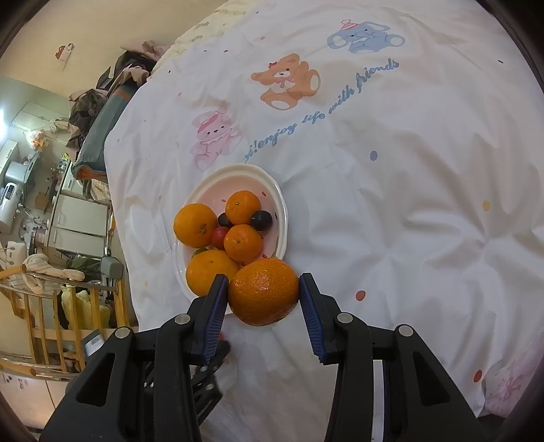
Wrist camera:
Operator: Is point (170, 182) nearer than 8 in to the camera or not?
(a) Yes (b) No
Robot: b
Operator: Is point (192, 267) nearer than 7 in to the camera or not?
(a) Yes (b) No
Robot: b
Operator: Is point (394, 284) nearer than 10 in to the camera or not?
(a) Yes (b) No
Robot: a
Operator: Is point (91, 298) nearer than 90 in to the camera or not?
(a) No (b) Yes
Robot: b
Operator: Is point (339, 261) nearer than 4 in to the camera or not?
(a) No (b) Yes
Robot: a
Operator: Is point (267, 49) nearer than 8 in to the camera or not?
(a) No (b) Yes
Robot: a
